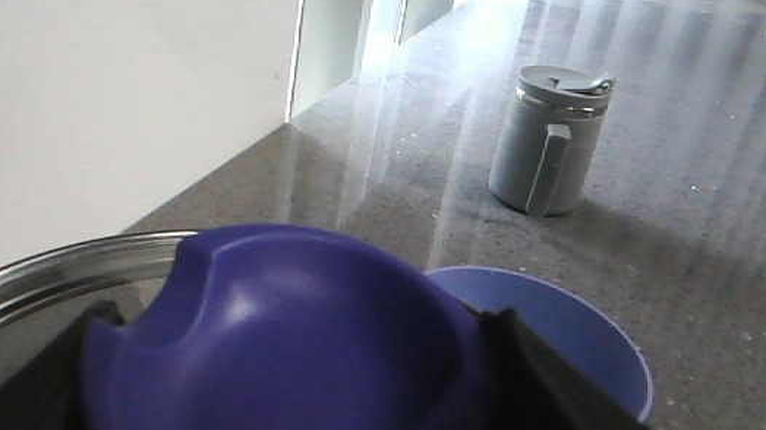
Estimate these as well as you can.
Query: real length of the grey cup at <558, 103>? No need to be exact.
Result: That's around 0.14 meters.
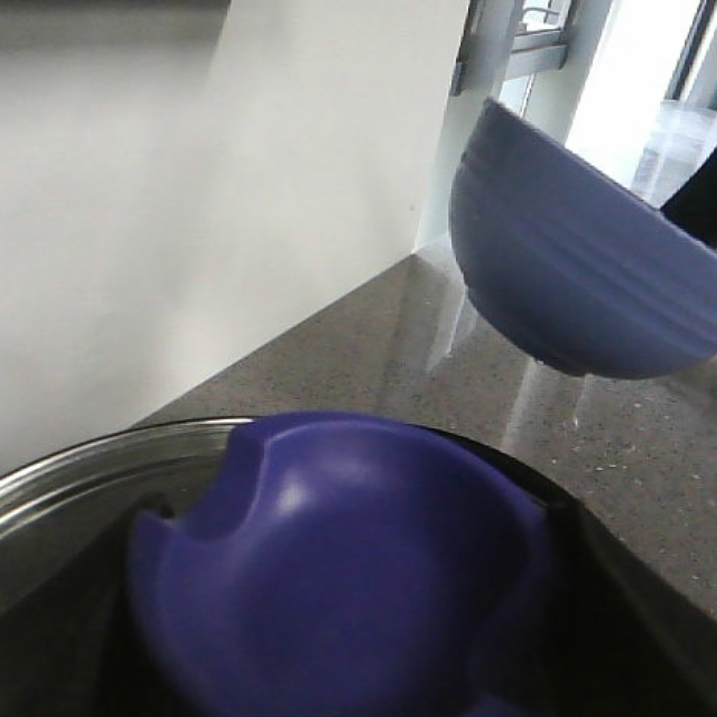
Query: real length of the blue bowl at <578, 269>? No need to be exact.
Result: That's around 0.12 meters.
